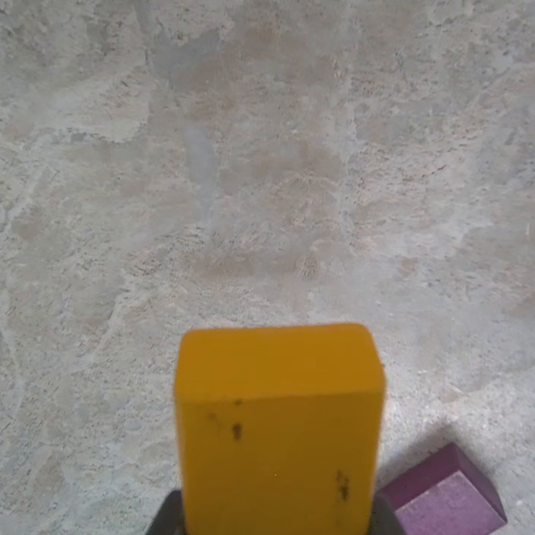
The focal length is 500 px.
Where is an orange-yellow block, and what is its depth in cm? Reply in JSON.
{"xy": [277, 392], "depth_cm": 6.6}
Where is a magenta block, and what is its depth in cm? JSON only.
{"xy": [446, 501], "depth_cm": 17.9}
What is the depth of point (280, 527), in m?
0.074
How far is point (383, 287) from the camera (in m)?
0.174
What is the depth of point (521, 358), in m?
0.176
